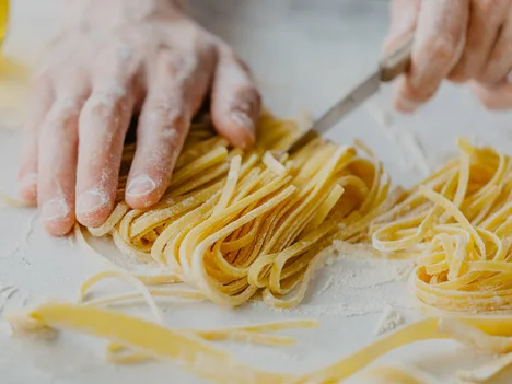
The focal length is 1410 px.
Estimate how far from the lens the knife is. Approximately 787 mm.
